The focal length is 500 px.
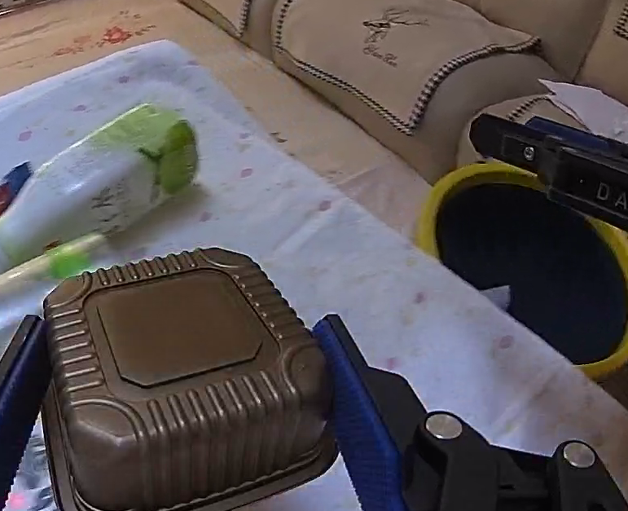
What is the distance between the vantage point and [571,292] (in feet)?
1.586

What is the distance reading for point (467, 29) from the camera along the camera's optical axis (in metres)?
1.174

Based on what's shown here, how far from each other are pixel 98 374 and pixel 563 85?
1.277 meters

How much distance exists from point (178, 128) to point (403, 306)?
0.550ft

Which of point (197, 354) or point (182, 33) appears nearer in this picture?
point (197, 354)

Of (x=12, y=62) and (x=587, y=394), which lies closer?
(x=587, y=394)

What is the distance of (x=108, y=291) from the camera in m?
0.114

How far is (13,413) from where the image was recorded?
0.078 meters

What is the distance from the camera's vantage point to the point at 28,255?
23.2 cm

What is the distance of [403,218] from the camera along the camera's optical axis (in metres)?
1.116

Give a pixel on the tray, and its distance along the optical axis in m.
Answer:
(189,386), 0.096 m

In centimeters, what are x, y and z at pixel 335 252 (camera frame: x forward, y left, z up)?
(30.6, -1.3, 0.2)

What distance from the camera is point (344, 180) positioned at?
1.180 meters

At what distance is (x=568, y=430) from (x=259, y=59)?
4.994 ft

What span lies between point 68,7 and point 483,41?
5.652 ft

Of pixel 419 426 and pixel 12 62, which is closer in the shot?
pixel 419 426

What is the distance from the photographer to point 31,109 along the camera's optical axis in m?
0.328

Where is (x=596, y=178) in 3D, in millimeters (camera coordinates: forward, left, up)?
(164, -107, 24)

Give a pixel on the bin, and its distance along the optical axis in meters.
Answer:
[539, 288], 0.521 meters
